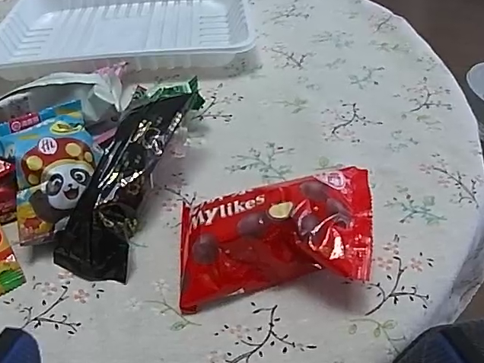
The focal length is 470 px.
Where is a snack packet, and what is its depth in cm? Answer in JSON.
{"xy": [268, 235], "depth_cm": 24.3}
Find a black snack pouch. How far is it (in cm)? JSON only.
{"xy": [95, 242], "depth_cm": 26.5}
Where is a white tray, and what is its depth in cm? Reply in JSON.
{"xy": [162, 22], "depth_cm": 49.7}
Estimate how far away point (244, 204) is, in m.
0.254
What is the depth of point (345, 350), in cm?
23.1
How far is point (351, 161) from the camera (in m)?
0.339
